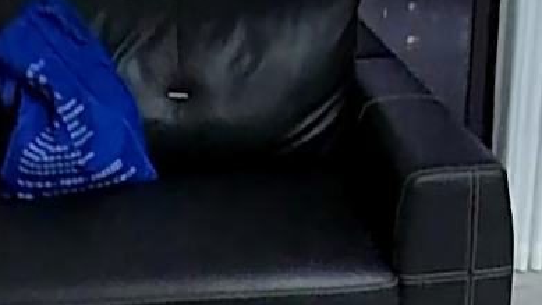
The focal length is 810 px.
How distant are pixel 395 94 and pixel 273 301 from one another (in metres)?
0.640

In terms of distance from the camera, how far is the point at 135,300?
138.4cm

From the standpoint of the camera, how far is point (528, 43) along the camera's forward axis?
7.536ft

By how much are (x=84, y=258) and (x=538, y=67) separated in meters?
1.402

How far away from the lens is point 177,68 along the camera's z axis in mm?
1694

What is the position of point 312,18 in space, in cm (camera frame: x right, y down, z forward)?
(9.8, -31.3, 188.3)

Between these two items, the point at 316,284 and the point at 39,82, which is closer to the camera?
the point at 316,284

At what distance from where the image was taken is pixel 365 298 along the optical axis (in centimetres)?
139.9

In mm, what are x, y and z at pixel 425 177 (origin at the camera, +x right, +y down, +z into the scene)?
(261, 42, 1362)

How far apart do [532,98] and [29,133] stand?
145.4cm

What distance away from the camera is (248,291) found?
1365 mm

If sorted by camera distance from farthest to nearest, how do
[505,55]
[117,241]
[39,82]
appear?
1. [505,55]
2. [117,241]
3. [39,82]

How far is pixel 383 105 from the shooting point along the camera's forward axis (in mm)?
1827

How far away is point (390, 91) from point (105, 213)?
0.689m

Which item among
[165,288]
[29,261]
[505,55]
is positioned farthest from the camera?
[505,55]

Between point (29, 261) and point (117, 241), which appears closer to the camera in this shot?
point (117, 241)

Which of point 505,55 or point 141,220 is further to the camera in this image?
point 505,55

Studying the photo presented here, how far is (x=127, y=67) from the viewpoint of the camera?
1721 millimetres

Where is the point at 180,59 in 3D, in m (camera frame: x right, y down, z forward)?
(-0.188, -0.194, 1.683)

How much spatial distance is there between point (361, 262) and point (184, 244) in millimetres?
412

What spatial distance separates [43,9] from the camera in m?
1.620

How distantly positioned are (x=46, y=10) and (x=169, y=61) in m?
0.263

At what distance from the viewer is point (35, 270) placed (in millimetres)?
1874
